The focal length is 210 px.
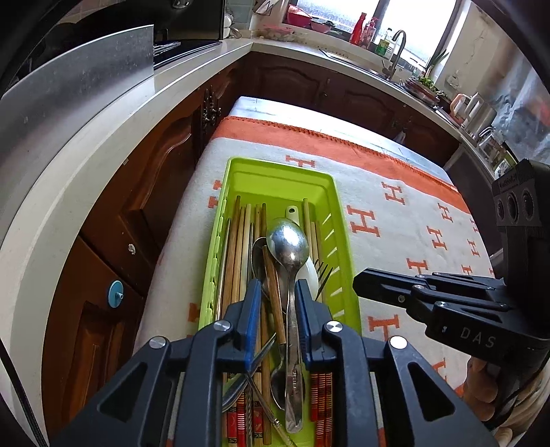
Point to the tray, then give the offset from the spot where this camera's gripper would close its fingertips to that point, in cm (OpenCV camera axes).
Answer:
(329, 192), offset (6.3, -8.1, 9.7)

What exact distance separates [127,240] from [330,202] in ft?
0.845

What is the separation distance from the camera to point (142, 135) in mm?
177

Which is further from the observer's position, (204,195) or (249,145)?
(249,145)

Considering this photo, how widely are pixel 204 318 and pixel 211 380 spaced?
7.9 centimetres

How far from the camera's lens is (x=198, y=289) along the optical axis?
17.7cm

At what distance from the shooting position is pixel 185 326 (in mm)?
156

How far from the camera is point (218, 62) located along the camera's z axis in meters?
0.317

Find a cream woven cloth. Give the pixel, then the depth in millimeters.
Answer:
(395,220), 285 millimeters

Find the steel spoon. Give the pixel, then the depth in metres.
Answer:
[287, 240], 0.183 metres

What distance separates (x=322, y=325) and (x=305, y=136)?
34.5 centimetres

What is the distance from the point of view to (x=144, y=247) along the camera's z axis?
0.285 meters

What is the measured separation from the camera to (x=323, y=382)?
0.474 ft

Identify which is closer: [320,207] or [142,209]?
[320,207]

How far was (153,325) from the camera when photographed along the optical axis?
15.0 cm

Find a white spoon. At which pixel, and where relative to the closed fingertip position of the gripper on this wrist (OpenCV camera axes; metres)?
[311, 271], offset (0.033, -0.002, 0.048)

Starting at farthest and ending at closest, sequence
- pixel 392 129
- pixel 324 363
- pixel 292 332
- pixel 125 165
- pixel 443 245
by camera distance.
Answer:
pixel 392 129 > pixel 443 245 > pixel 125 165 > pixel 292 332 > pixel 324 363

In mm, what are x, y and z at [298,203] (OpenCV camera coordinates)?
(29, -36, 251)

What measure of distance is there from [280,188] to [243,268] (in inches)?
4.08

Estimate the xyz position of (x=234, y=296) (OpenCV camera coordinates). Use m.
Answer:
(-0.033, 0.054, 0.172)

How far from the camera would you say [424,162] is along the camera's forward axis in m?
0.472
